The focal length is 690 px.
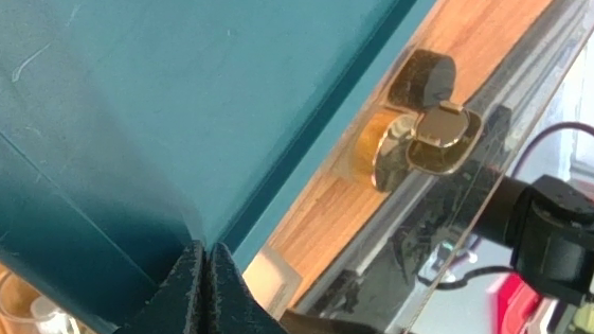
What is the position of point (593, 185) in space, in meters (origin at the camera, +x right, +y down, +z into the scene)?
(0.402, 0.025, 1.002)

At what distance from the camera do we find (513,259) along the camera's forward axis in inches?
25.28

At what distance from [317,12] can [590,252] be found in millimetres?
492

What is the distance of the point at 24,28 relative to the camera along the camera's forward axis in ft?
0.342

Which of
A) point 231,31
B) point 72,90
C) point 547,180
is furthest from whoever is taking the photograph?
point 547,180

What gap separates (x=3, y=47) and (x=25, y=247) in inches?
1.31

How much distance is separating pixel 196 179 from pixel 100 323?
35mm

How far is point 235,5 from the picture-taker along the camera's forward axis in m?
0.139

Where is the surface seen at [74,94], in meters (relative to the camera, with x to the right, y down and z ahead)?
(-0.038, -0.012, 0.114)

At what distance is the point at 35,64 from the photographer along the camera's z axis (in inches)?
4.21

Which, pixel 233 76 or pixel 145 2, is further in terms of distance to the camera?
pixel 233 76

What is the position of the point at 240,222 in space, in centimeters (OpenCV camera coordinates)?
(-1.3, 1.2, 15.6)

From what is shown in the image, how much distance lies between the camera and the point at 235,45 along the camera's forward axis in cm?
14.2

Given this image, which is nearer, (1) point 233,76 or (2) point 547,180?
(1) point 233,76

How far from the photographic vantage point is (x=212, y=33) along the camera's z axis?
0.446 ft

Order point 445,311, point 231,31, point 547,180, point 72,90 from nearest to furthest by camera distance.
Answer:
point 72,90
point 231,31
point 547,180
point 445,311

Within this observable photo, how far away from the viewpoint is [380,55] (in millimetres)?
178

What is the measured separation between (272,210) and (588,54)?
32.03 inches

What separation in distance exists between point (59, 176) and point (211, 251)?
0.151ft

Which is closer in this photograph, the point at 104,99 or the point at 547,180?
the point at 104,99

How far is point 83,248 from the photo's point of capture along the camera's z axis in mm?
122

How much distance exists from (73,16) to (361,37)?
84 millimetres

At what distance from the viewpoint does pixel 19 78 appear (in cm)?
10.5
